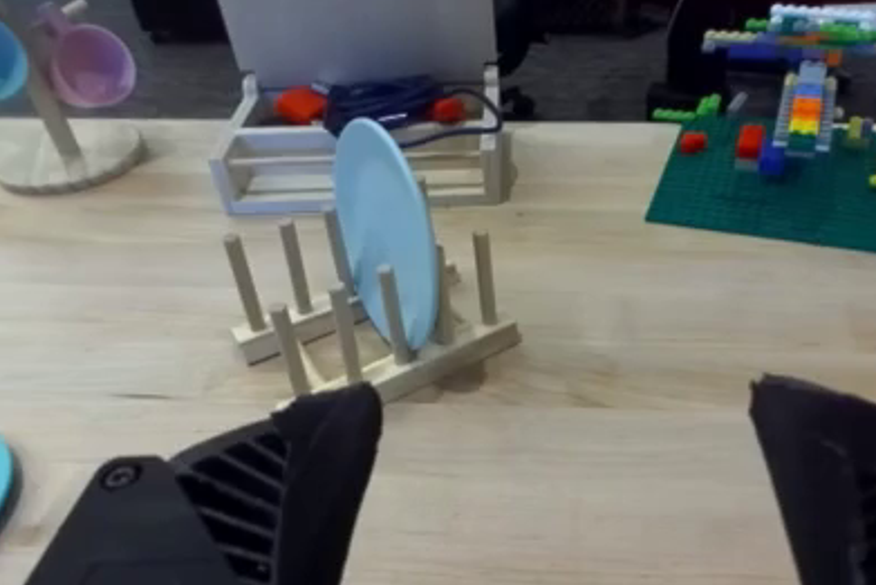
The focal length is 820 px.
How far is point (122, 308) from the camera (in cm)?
47.1
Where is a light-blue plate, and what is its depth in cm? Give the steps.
Location: (384, 218)
Edge pixels: (361, 120), (414, 347)
Apparent size = √((414 - 361)² + (347 - 120)²) = 233 px
True size ≈ 11.0 cm
Distance = focal length × true size / apparent size = 820 × 11.0 / 233 = 38.7 cm
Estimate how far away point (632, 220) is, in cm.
53.1
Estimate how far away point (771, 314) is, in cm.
45.5
